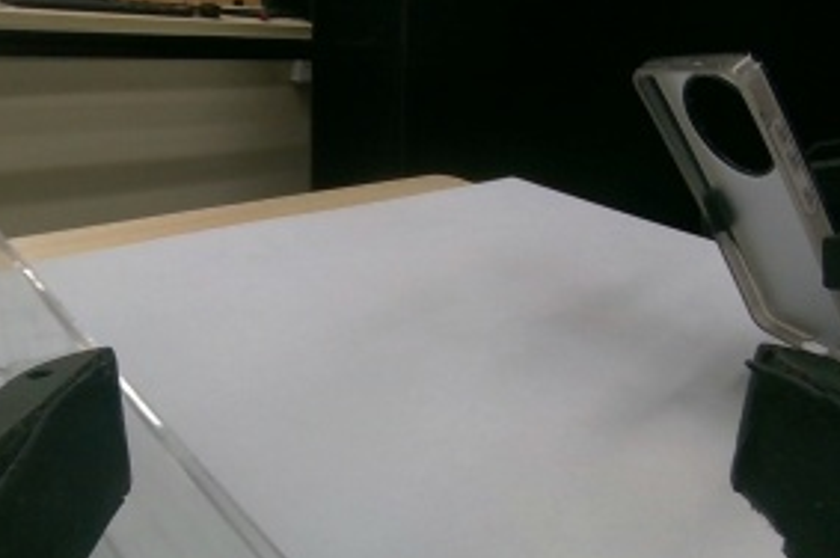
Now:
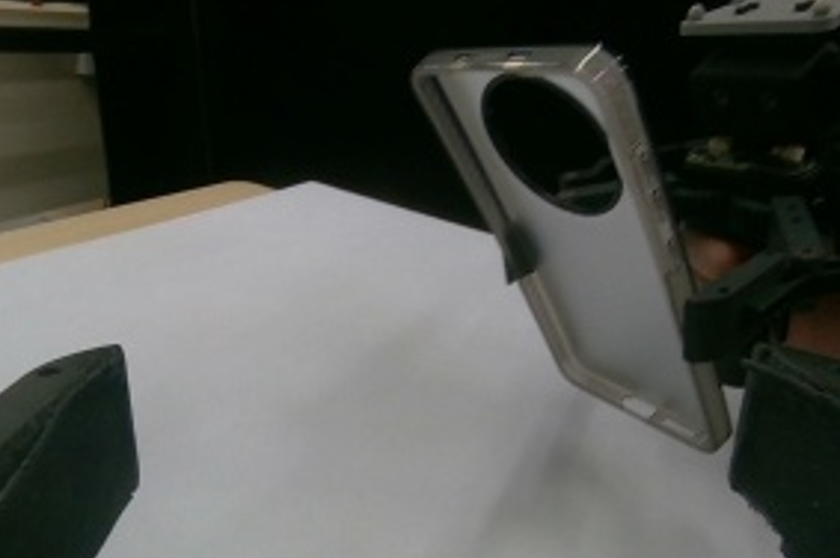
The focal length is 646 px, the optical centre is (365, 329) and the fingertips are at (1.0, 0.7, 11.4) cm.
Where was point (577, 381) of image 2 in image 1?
[765, 327]
